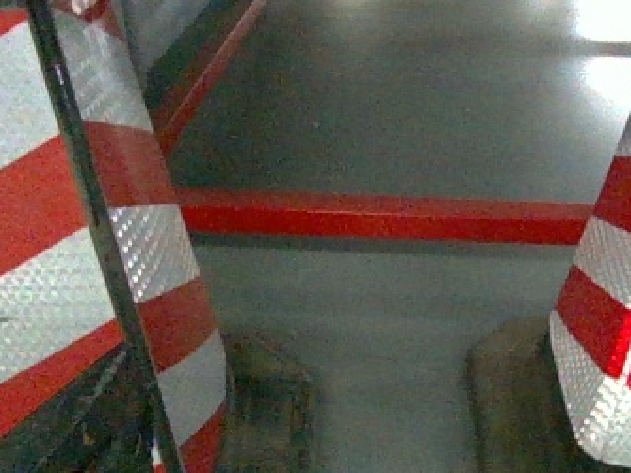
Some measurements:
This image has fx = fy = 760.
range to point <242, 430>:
73.6 cm.
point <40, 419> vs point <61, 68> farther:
Point <61, 68>.
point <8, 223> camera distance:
47.1 cm.
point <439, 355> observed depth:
88.8 cm.
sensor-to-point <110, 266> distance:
49.3 cm.
